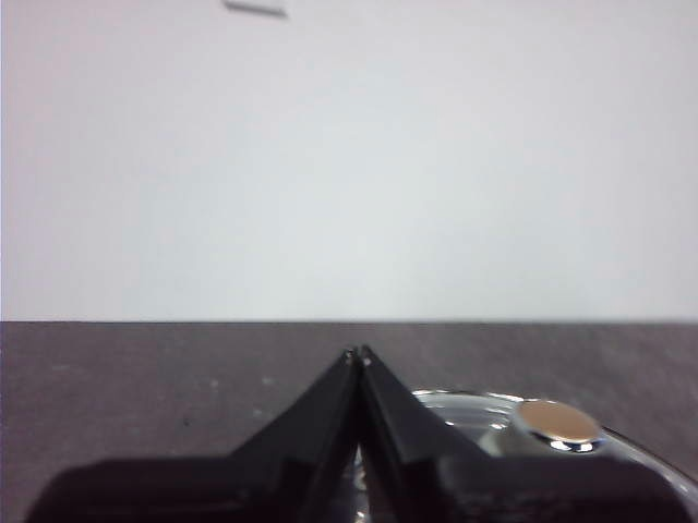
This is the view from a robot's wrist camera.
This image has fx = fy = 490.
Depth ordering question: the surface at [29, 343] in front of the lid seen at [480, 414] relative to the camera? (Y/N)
N

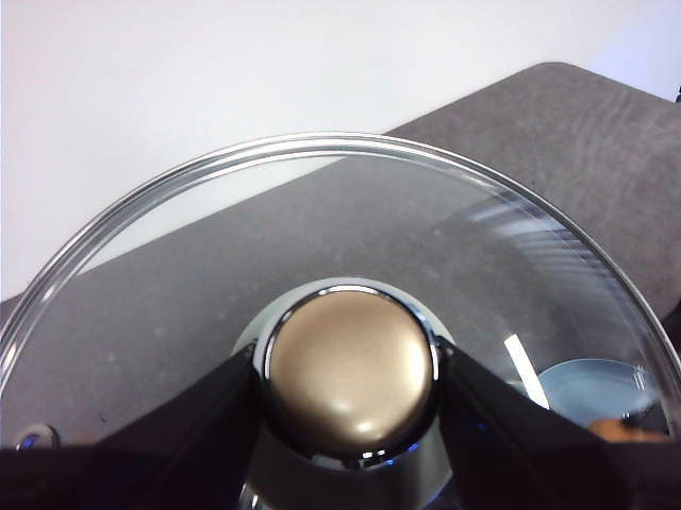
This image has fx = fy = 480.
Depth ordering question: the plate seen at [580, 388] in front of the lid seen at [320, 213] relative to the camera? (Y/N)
Y

